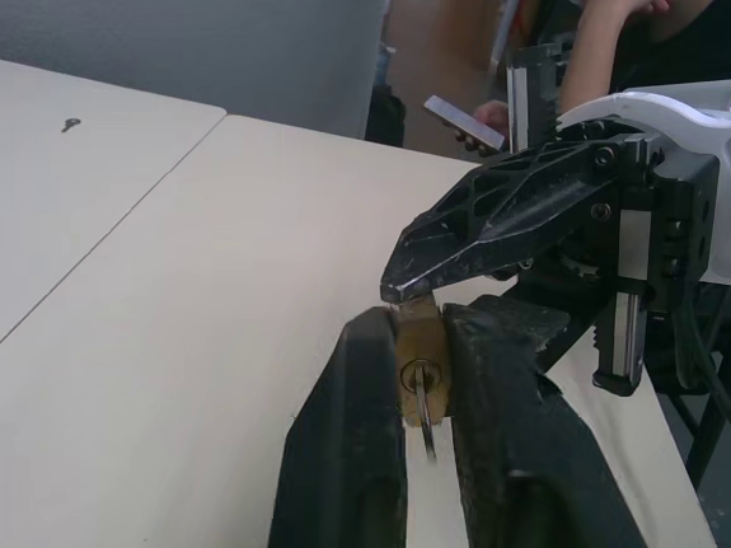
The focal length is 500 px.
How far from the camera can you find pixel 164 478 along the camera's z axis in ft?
0.741

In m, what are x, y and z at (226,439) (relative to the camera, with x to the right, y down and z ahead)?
(-0.068, 0.081, 0.245)

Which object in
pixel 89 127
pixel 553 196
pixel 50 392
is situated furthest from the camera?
pixel 89 127

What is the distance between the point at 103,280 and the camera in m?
0.319

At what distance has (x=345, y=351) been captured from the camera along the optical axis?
0.081m

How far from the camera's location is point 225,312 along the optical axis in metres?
0.313

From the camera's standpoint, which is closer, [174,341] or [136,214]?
[174,341]

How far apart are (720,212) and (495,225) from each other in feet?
0.270

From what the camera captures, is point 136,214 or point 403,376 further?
point 136,214

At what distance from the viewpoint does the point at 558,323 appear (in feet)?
0.421

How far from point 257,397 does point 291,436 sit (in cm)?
20.8

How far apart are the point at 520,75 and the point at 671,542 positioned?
0.233m

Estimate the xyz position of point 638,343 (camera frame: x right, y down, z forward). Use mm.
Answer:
(80, 20, 144)

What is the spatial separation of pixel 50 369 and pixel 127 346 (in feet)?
0.126

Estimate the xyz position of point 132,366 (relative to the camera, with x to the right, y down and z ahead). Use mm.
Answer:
(-125, 50, 271)

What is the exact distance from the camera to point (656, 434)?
0.289m

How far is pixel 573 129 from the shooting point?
15.6 centimetres

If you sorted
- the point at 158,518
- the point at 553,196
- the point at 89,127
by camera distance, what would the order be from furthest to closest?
the point at 89,127 > the point at 158,518 > the point at 553,196

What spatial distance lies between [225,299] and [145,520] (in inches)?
5.58

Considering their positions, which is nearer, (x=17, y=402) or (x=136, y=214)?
(x=17, y=402)

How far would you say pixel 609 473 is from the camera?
0.203 feet

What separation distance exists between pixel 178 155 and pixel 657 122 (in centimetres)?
40.7

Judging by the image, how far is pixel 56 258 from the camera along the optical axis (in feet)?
1.073
